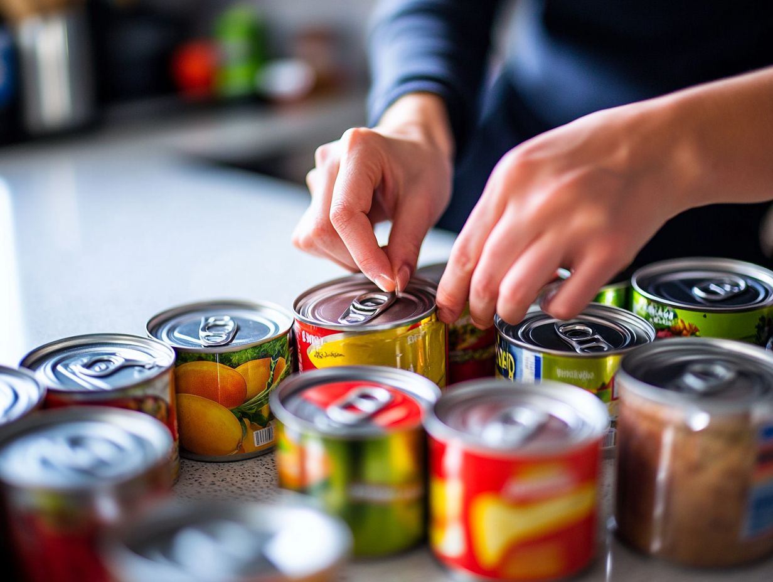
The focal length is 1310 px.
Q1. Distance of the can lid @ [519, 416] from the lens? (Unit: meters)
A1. 0.521 m

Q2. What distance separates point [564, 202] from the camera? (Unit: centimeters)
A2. 55.7 cm

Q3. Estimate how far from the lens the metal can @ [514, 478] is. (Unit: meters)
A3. 0.484 m

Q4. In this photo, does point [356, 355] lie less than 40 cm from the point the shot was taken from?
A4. no

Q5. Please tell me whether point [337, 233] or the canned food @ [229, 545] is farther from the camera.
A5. point [337, 233]

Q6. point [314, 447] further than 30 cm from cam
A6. yes

